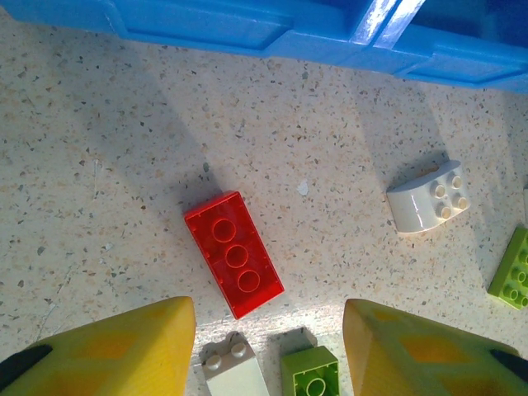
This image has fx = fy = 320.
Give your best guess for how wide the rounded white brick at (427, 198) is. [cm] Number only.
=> 3.4
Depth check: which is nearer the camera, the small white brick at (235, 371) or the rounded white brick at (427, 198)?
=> small white brick
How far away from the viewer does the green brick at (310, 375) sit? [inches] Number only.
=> 7.7
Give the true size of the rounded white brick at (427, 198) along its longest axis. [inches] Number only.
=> 2.0
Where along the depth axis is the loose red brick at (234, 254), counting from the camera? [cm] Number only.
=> 17.4
